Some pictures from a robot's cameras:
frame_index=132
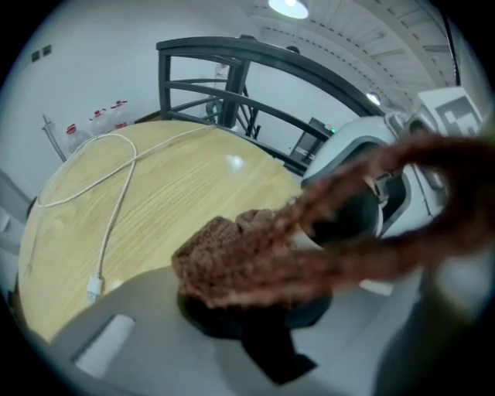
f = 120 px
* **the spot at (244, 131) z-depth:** 2.26 metres
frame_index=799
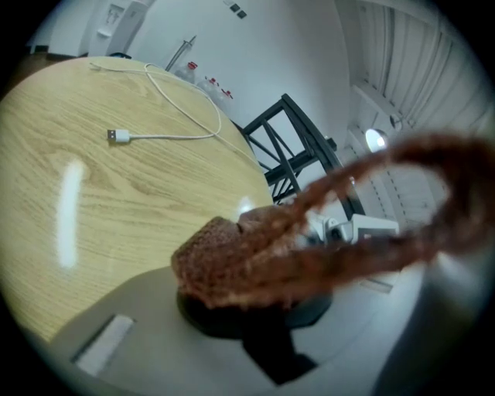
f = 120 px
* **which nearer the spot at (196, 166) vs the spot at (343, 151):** the spot at (196, 166)
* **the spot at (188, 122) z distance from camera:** 0.18 metres
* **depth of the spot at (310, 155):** 1.17 metres
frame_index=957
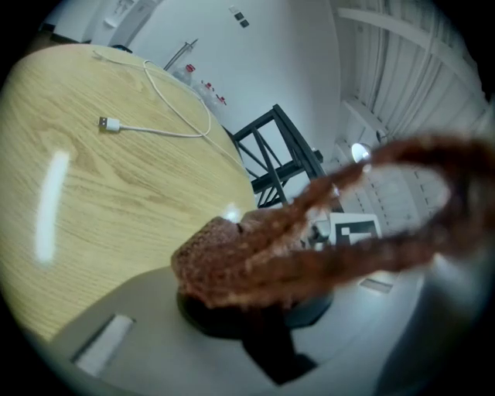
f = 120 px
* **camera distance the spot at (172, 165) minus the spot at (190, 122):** -0.07 metres
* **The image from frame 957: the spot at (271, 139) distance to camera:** 2.13 metres
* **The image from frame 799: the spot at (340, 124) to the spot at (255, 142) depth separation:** 1.18 metres
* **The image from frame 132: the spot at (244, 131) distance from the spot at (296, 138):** 1.42 metres
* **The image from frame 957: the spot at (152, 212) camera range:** 0.10 metres
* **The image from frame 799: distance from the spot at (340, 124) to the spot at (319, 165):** 1.13 metres
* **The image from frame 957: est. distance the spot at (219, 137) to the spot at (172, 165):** 0.20 metres
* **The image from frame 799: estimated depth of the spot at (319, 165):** 2.54 metres
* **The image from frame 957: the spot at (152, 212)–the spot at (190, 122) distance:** 0.20 metres
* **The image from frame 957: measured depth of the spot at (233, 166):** 0.30 metres
